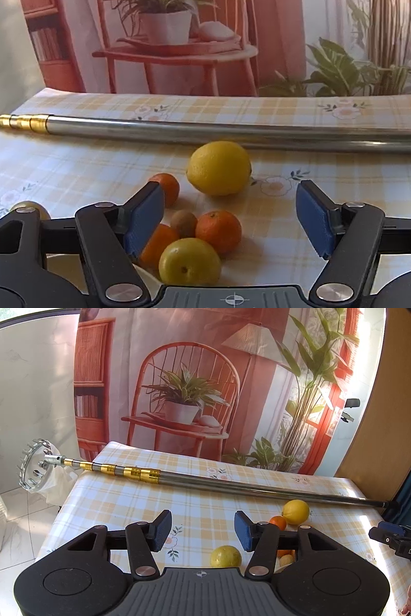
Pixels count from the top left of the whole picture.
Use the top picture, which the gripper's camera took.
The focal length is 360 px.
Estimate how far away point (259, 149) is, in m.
0.405
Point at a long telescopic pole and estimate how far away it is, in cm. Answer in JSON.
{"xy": [295, 135], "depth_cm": 38.1}
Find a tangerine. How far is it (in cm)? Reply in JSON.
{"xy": [220, 229], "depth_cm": 27.3}
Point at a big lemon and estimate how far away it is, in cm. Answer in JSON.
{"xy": [220, 167], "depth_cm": 32.4}
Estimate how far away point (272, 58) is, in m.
0.808
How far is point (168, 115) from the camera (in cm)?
51.1
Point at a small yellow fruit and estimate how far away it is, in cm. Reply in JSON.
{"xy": [189, 261], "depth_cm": 23.2}
